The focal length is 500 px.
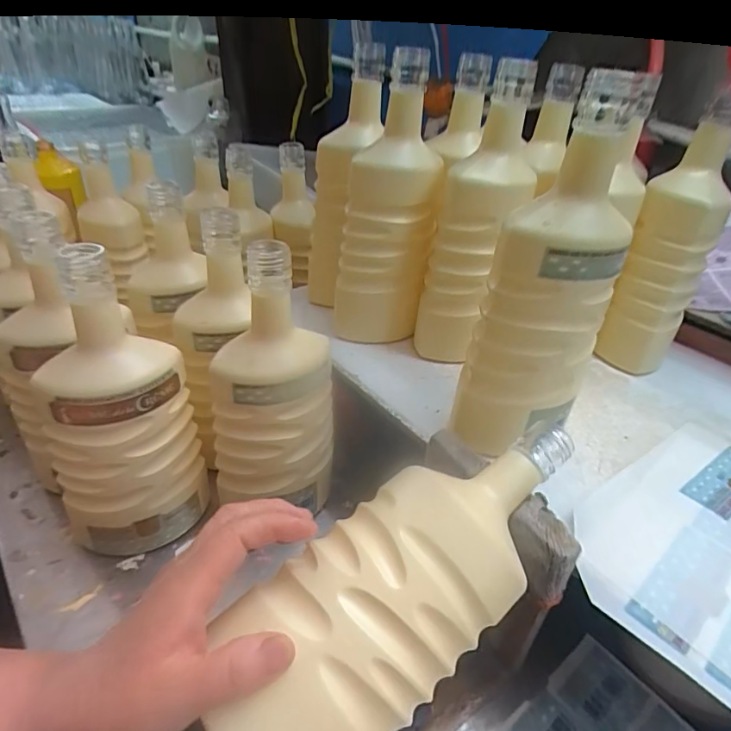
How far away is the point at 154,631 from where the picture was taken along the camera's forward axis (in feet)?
0.767

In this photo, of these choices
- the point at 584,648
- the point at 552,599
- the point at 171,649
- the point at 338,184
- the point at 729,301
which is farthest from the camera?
the point at 729,301

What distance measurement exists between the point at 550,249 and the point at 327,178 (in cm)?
26.4

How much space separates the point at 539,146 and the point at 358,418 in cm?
31.2

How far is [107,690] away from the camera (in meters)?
0.225

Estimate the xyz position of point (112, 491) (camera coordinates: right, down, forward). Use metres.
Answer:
(-0.192, 0.096, 0.380)

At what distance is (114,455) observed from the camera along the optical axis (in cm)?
36.5

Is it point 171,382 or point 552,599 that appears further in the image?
point 171,382

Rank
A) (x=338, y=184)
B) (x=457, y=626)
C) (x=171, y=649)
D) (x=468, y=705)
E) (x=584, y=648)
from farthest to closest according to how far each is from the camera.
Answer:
1. (x=338, y=184)
2. (x=584, y=648)
3. (x=468, y=705)
4. (x=457, y=626)
5. (x=171, y=649)

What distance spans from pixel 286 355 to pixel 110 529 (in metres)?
0.203

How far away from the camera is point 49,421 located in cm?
35.0

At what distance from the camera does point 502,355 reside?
0.336 m

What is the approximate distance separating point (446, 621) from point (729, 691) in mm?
144

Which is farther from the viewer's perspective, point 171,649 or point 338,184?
point 338,184

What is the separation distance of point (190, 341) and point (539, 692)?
1.241 ft

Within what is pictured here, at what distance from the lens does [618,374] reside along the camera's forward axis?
1.627ft

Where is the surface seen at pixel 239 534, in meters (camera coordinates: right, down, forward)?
(-0.067, 0.090, 0.268)

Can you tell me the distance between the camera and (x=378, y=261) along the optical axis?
44.9cm

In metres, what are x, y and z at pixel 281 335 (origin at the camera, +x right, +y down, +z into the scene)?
(-0.063, -0.022, 0.376)

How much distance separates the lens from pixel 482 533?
0.280 metres

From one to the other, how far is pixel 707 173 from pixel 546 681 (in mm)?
431

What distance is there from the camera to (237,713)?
0.235m

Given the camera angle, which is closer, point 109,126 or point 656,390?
point 656,390
